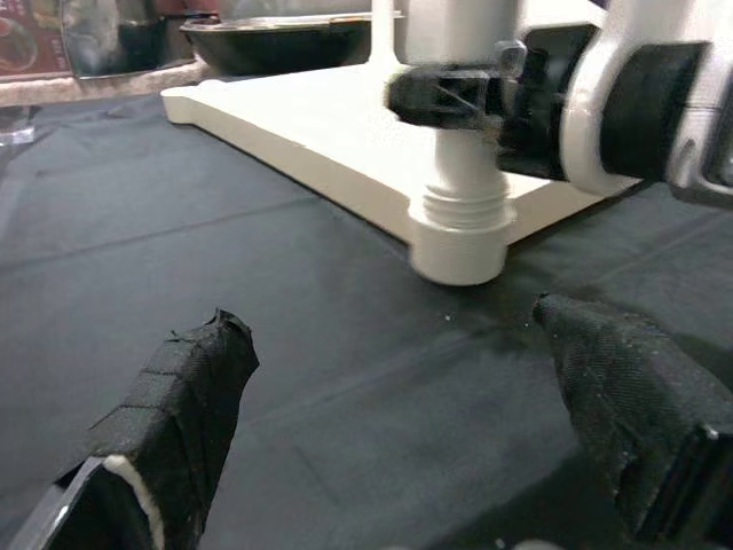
For this image, determine the depth of the spot at (305, 212).
(1) 0.253 metres
(2) 0.356 metres
2

From the camera's point of view, is the spot at (170, 457) or the spot at (341, 188) farther away?
(1) the spot at (170, 457)
(2) the spot at (341, 188)
2

what depth is the spot at (315, 410) at
(1) 0.193 metres
(2) 0.332 metres
(3) 0.112 metres
1

What depth would a depth sensor at the camera report for the spot at (458, 143)?
(1) 0.222 metres
(2) 0.129 metres
(3) 0.074 metres
1

what depth is the spot at (672, 84) at
(1) 0.105 metres
(2) 0.150 metres
2

Need depth of the spot at (677, 86) from the camera.
(1) 0.320 metres
(2) 0.149 metres
2

